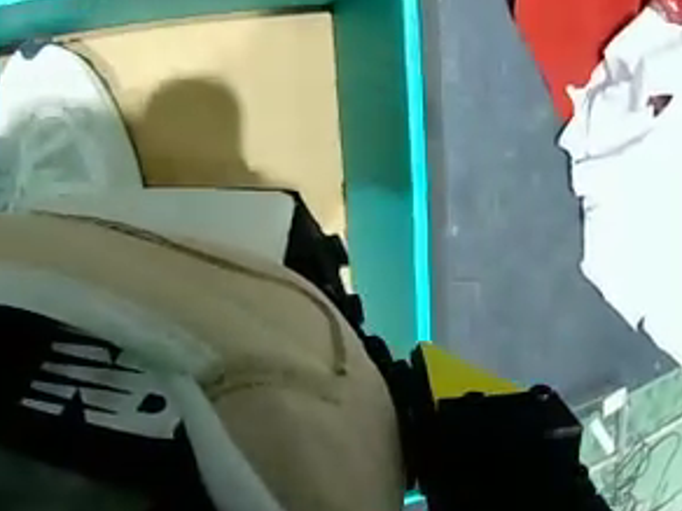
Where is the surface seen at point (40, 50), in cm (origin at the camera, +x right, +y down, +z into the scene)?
(-22.9, -14.1, 29.9)

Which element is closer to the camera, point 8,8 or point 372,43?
point 8,8

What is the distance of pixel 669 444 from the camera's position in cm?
201.7

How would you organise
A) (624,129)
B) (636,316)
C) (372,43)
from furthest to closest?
(636,316) > (624,129) > (372,43)

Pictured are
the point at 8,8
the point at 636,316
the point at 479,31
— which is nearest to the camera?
the point at 8,8

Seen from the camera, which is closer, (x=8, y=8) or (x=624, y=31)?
(x=8, y=8)

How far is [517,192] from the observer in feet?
4.349

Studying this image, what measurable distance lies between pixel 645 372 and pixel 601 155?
103.5cm

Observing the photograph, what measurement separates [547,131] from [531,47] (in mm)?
246

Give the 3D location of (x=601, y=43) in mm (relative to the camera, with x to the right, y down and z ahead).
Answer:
(773, -608, 1222)

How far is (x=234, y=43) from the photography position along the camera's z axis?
0.337 metres

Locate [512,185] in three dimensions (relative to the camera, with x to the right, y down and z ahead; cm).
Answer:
(47.8, -18.8, 131.7)

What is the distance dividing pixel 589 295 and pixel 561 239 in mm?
266

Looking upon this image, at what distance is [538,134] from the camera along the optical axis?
128.5cm

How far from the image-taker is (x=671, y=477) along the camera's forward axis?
216.2 centimetres

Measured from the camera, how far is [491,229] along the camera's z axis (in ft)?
4.406

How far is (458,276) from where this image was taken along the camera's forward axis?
136.7cm

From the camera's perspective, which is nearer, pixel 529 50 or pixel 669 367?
pixel 529 50

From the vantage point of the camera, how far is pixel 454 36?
1.148 metres

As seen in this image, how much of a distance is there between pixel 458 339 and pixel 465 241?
30.7cm

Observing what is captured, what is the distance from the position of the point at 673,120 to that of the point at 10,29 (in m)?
1.691

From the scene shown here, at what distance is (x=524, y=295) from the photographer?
144.3cm

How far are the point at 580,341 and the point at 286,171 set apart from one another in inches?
59.95
